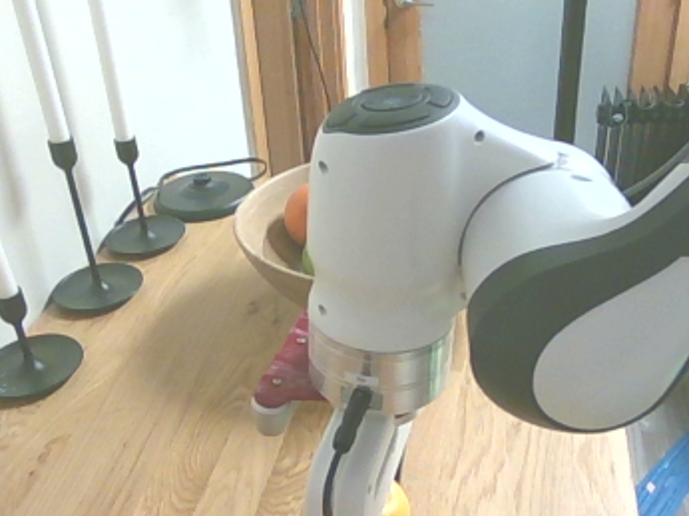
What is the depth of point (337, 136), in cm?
39.1
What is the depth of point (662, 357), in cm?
32.4
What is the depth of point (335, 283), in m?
0.42
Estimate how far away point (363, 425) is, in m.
0.45
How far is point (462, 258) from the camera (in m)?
0.42
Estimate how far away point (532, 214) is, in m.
0.37
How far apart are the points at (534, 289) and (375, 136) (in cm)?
10.7
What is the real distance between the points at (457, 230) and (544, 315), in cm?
9.5
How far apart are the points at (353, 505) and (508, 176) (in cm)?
19.1
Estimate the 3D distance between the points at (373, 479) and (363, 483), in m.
0.01
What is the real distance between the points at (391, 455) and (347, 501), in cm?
6.7
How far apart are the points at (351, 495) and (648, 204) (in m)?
0.21
